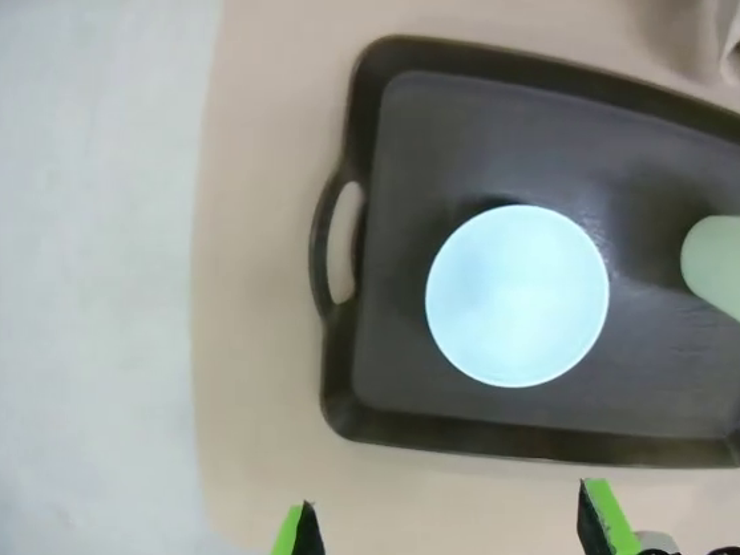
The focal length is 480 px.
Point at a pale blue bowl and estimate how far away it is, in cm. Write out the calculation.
Location: (518, 279)
Opposite edges: (517, 206), (517, 387)
Span in the image = 387 - 206 = 181 px
True span ~ 11.9 cm
Distance from the camera = focal length * true span / span in the image = 480 * 11.9 / 181 = 31.6 cm
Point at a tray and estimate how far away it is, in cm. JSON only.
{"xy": [462, 129], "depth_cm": 31.0}
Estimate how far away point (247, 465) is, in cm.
37.3
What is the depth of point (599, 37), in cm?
29.6
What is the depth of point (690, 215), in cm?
33.6
